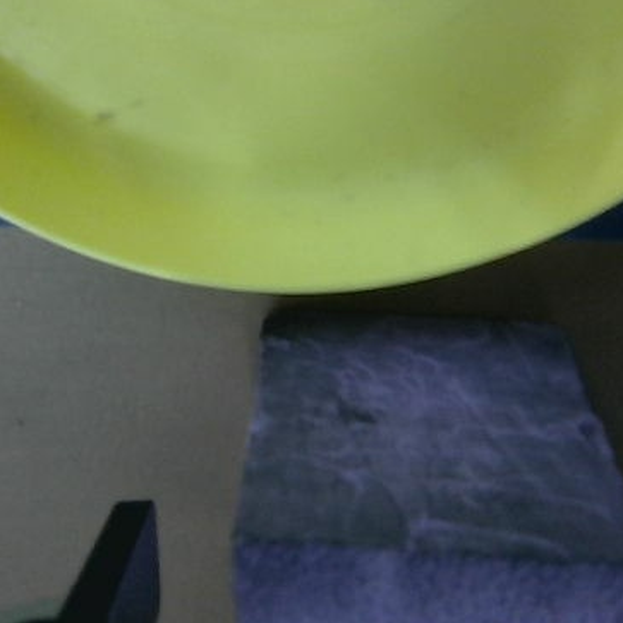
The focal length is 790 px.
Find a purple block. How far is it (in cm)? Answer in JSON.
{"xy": [435, 493], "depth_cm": 11.7}
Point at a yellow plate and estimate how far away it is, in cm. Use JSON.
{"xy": [206, 78], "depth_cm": 14.1}
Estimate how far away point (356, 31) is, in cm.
13.7
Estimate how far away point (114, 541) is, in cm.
13.4
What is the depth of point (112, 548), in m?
0.132
